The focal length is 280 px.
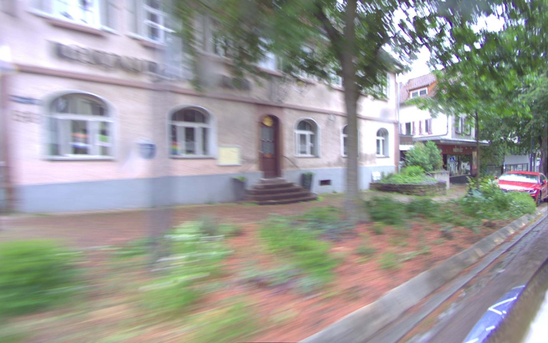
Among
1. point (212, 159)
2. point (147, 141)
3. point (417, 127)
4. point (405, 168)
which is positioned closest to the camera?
point (147, 141)

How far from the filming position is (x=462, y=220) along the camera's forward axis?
6.36m

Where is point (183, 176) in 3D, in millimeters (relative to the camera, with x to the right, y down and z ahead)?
(-2811, 255, 9151)

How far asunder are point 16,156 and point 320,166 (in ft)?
35.2

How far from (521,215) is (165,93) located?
9.87 m

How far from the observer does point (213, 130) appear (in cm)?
1003

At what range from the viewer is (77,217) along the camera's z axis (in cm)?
665

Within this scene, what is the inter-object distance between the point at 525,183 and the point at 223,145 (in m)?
13.1

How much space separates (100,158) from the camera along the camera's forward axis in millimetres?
7851

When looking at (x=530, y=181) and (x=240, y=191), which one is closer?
(x=240, y=191)

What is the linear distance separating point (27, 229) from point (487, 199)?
11343mm

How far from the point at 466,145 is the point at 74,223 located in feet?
94.7

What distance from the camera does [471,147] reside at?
1015 inches

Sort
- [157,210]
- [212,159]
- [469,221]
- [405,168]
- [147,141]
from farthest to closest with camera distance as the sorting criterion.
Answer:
[405,168] → [212,159] → [147,141] → [157,210] → [469,221]

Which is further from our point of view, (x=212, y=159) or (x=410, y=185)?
(x=410, y=185)

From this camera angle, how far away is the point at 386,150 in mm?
17649

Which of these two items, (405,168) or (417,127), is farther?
(417,127)

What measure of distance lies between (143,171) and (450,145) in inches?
917

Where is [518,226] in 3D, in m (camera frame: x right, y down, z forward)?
(6.16, 1.39, 7.04)

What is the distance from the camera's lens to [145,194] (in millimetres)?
8472

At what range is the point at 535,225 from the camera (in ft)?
24.8

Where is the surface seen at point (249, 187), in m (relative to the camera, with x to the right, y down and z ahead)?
(-0.81, 0.72, 10.77)

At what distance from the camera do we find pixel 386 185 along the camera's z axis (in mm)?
15233
